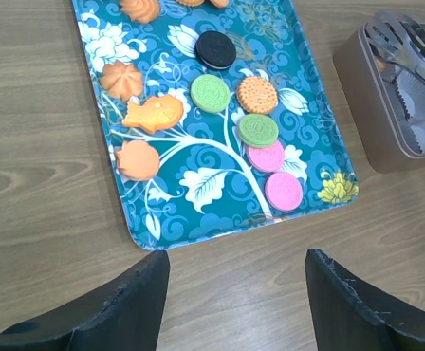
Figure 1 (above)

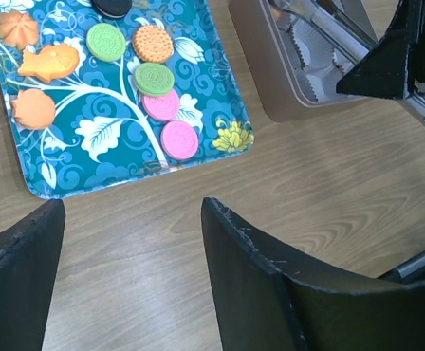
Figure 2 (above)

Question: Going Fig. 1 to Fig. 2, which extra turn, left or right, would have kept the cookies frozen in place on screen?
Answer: left

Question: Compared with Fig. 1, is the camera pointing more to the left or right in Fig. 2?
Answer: right

